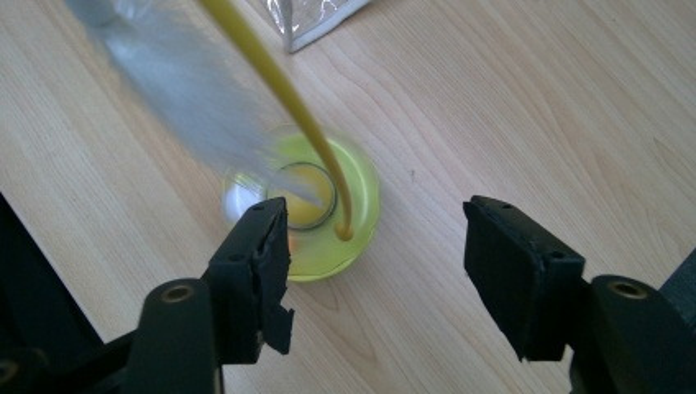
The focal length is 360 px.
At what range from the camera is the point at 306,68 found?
0.268 meters

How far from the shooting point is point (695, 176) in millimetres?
292

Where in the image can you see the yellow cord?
(281, 91)

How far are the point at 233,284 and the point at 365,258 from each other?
0.178 m

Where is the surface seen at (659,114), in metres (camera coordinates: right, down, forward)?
(0.265, -0.070, 0.302)

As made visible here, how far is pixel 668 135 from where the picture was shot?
0.978 feet

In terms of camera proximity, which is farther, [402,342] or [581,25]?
[581,25]

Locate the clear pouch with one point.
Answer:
(317, 18)

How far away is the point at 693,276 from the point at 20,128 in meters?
0.499

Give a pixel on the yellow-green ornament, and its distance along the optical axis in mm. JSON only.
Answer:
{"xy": [329, 219], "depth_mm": 190}

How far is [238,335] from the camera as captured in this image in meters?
0.072

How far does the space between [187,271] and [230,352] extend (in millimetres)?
171

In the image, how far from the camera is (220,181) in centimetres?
24.0

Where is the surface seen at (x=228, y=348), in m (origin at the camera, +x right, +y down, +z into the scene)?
(-0.024, 0.031, 0.072)

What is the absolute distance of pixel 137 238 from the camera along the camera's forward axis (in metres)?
0.225

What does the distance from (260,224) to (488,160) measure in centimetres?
22.6

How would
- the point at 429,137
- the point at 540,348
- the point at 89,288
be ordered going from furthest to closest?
the point at 429,137 > the point at 89,288 > the point at 540,348

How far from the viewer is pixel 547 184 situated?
272 millimetres

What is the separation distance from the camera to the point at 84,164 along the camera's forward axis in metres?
0.230

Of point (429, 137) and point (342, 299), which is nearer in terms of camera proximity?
point (342, 299)
